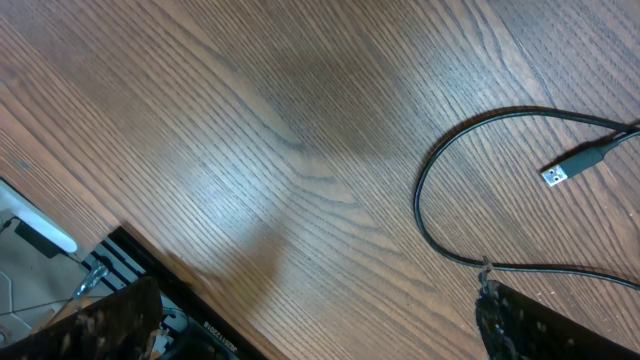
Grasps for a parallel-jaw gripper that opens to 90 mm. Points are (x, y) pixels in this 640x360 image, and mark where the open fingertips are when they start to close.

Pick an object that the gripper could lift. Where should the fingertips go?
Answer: [[526, 130], [533, 93]]

